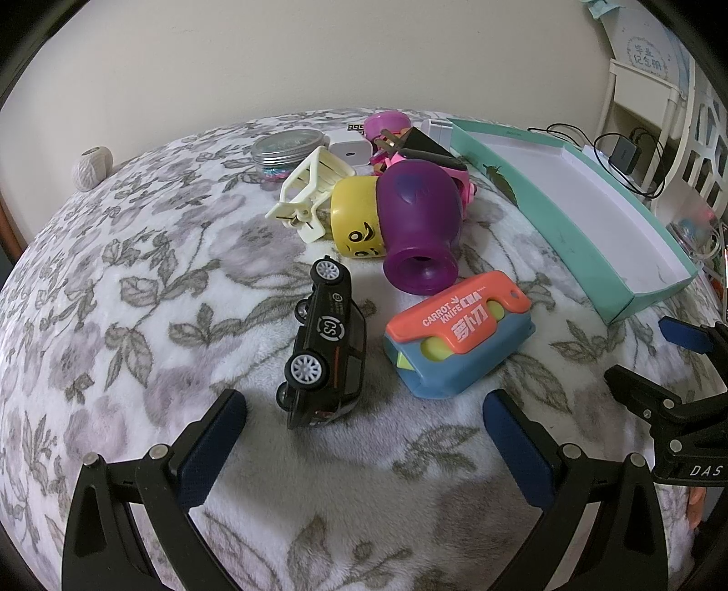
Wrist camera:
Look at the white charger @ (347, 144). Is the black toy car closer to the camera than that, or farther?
closer

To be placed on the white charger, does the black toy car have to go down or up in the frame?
up

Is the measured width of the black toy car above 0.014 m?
yes

